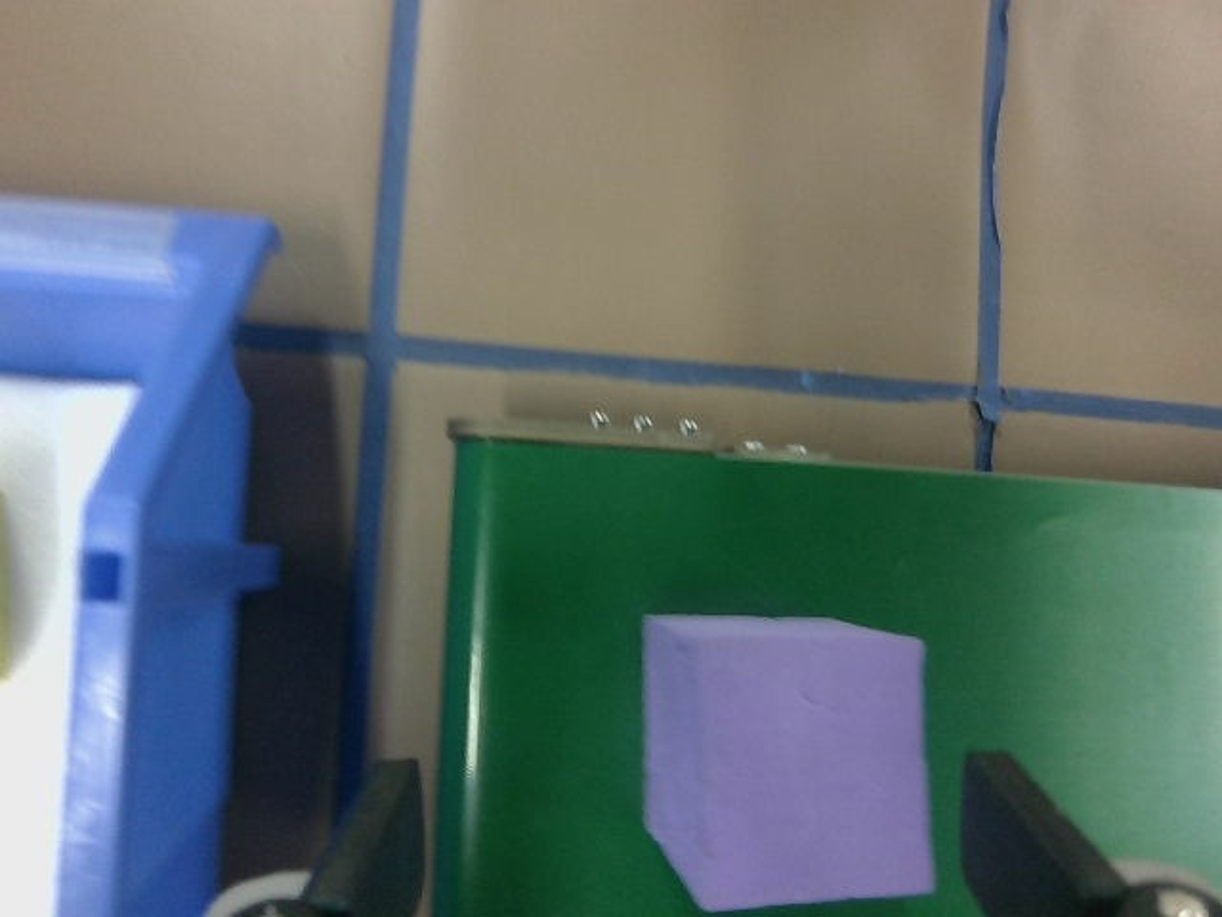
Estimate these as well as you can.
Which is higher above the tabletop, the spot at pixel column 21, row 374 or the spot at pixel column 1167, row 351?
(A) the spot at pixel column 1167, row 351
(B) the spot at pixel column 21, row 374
B
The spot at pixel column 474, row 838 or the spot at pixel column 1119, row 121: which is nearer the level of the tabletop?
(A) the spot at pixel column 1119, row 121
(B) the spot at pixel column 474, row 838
A
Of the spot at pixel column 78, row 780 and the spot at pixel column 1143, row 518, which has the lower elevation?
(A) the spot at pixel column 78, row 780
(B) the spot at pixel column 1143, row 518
B
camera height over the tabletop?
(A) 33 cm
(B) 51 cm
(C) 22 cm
A
